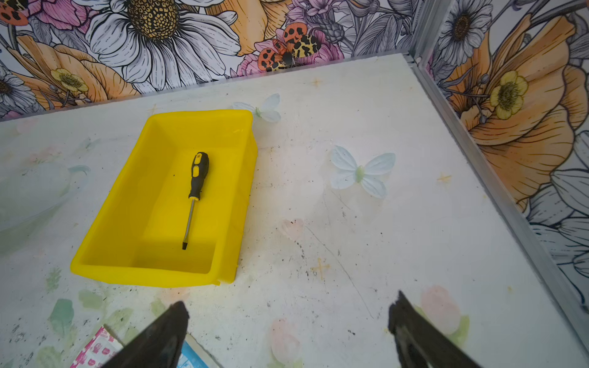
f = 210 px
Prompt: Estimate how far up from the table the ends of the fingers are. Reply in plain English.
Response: To bring its tips level with the table, the hand must descend 6.9 inches.

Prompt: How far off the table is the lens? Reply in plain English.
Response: The camera is 11.1 inches above the table.

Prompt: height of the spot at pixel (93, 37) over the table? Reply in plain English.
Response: Measured up from the table, the spot at pixel (93, 37) is at 4.0 inches.

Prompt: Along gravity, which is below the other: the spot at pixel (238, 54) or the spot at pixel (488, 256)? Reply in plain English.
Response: The one that's lower is the spot at pixel (488, 256).

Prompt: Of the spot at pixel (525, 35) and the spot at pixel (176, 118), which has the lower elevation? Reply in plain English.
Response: The one that's lower is the spot at pixel (176, 118).

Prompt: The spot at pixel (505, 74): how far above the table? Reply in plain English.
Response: The spot at pixel (505, 74) is 2.1 inches above the table.

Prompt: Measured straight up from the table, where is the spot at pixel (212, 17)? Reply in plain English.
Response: Measured up from the table, the spot at pixel (212, 17) is at 3.9 inches.

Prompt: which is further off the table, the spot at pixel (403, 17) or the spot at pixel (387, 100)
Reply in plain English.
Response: The one that's higher is the spot at pixel (403, 17).

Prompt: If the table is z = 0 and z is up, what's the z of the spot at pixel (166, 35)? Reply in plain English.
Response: Relative to the table, the height of the spot at pixel (166, 35) is 3.3 inches.

